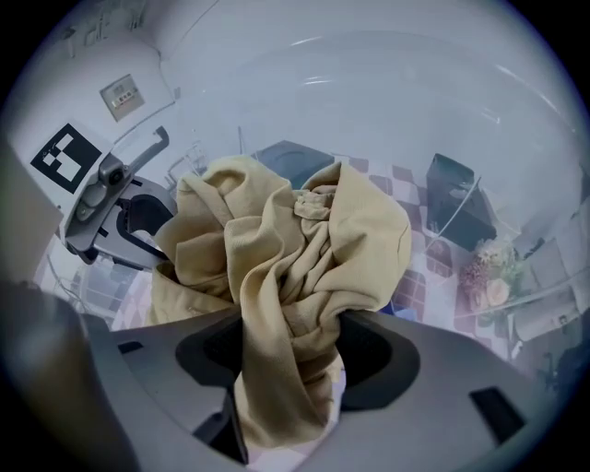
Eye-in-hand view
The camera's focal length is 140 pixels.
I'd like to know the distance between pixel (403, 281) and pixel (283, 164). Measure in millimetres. ~353 mm
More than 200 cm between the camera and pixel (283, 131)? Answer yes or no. No
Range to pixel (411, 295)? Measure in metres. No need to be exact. ~0.17 m
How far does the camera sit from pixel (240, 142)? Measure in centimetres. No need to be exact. ~144 cm
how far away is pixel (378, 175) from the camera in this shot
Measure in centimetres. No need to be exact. ~34 cm
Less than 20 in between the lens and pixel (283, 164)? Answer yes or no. Yes
